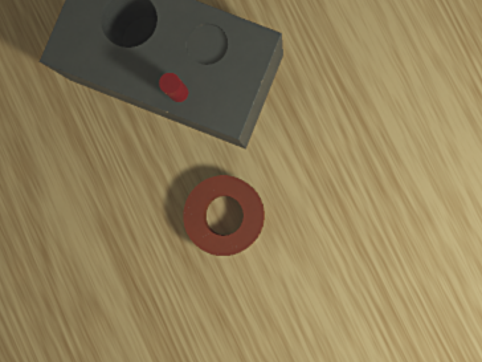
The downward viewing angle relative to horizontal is 85°.
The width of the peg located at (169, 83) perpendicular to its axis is 14 millimetres.
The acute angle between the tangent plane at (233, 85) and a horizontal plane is 0°.
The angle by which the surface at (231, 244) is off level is 0°.
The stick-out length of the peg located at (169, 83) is 37 millimetres.
